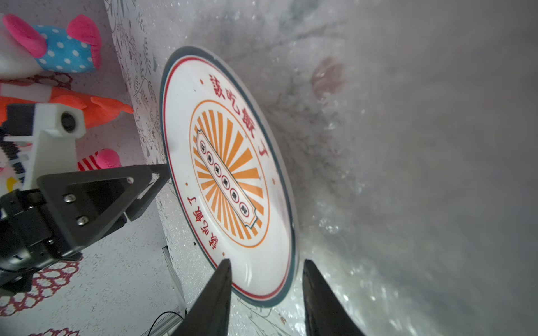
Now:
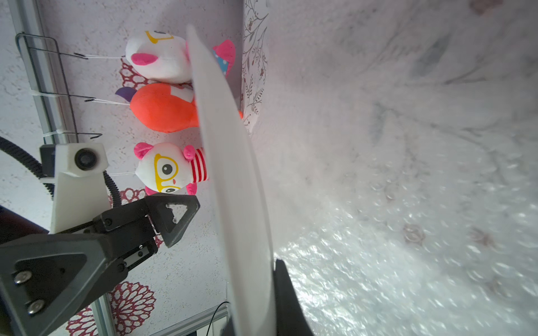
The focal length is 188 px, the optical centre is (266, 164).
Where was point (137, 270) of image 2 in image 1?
[43, 315]
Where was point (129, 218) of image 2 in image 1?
moved
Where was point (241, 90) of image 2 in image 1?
[123, 79]
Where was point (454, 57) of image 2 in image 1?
[240, 25]
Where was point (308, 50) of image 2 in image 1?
[152, 24]
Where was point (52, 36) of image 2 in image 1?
out of view
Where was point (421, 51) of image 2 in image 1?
[220, 19]
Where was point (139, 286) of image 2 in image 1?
[53, 332]
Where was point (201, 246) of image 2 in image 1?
[130, 262]
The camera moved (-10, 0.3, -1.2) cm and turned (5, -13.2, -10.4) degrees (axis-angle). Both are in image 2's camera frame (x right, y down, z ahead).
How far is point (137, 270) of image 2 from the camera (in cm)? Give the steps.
Same point in image 1: (43, 315)
Lens distortion: small, but non-square pixels can throw off triangulation
Depth by eye ≈ 56.7 cm
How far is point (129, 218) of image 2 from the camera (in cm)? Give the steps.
Same point in image 1: it moved, so can't triangulate
Depth by eye ≈ 20.4 cm
